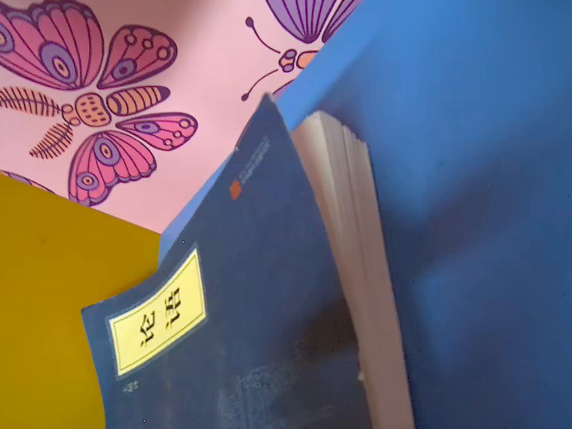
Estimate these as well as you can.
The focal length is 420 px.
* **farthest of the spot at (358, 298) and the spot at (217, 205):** spot at (217, 205)
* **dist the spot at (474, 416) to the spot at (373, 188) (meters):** 0.073
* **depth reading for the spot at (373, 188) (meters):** 0.143
